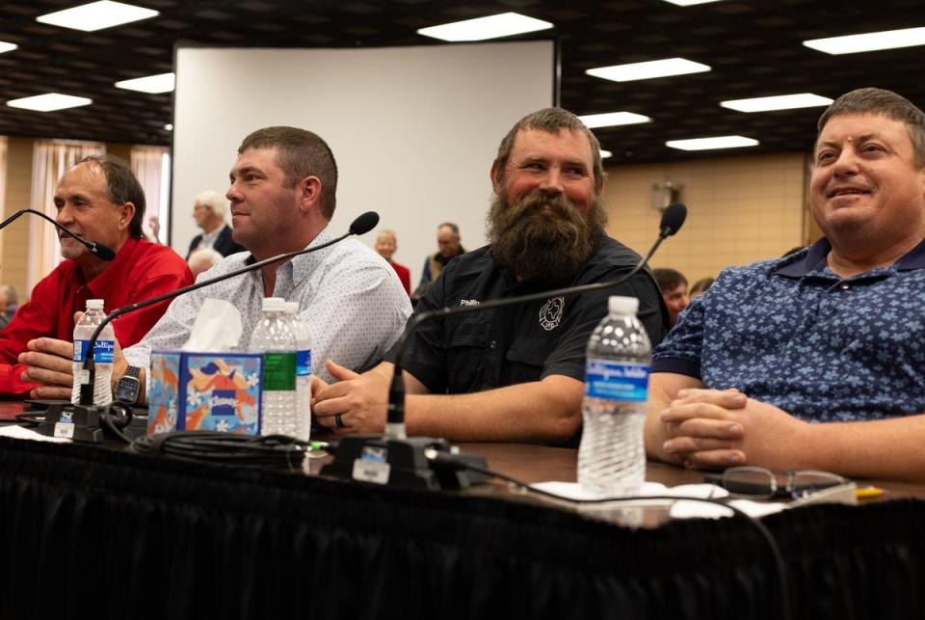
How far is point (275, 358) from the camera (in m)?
1.754
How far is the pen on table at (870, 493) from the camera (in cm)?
133.9
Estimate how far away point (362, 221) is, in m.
2.094
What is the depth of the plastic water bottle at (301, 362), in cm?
184.7
